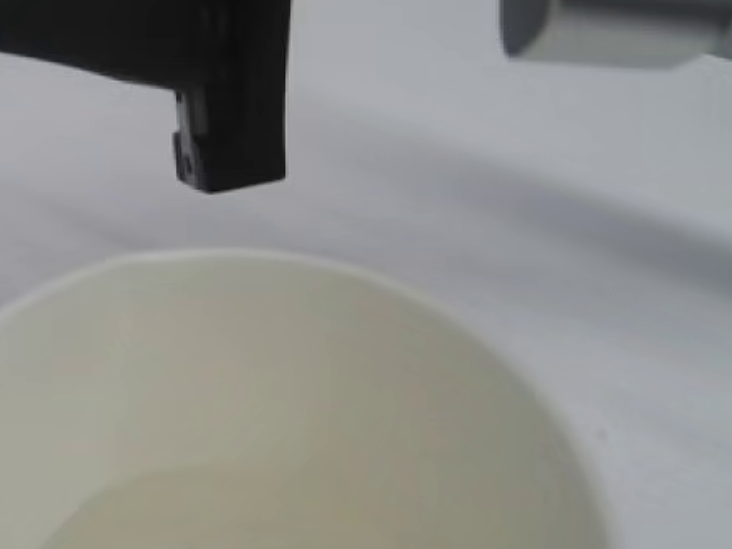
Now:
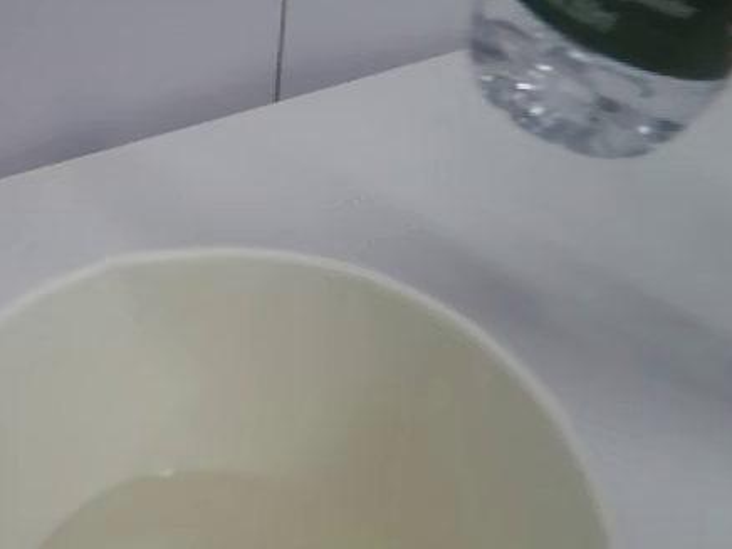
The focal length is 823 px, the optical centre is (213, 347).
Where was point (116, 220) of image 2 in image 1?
out of view
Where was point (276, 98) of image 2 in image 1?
out of view
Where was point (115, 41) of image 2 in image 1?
out of view
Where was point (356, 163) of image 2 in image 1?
out of view
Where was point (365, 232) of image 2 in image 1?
out of view
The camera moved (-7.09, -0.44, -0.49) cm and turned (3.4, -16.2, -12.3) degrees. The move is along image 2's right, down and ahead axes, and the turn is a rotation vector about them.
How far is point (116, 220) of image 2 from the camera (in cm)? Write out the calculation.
Match in image 1: out of view, so can't triangulate
Depth by eye ≈ 39.6 cm
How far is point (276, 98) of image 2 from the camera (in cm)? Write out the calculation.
Match in image 1: out of view, so can't triangulate
Depth by eye ≈ 52.7 cm
